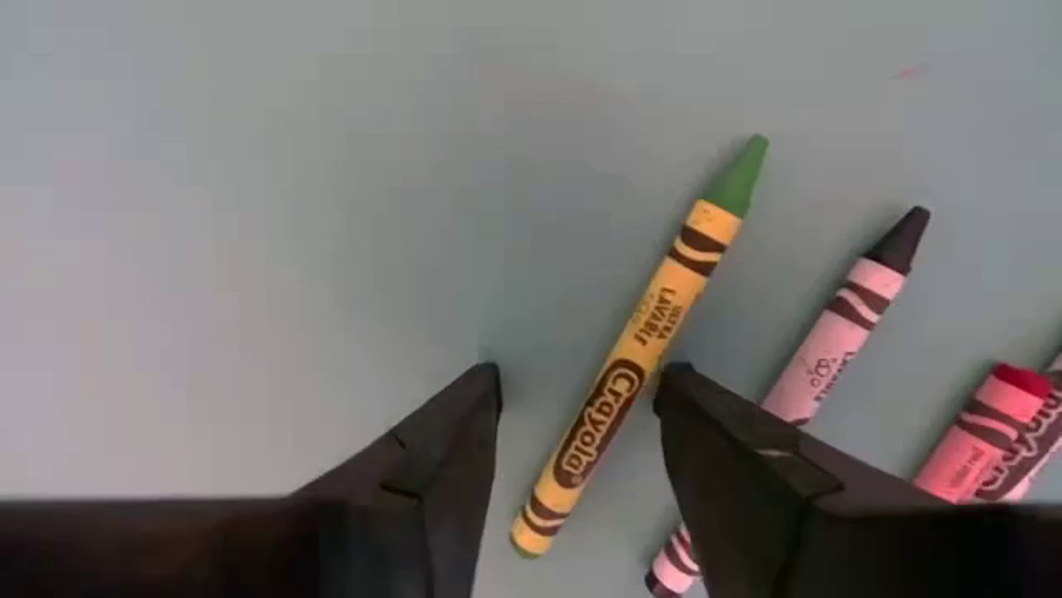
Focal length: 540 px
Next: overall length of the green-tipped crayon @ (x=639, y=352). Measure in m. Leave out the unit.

0.091

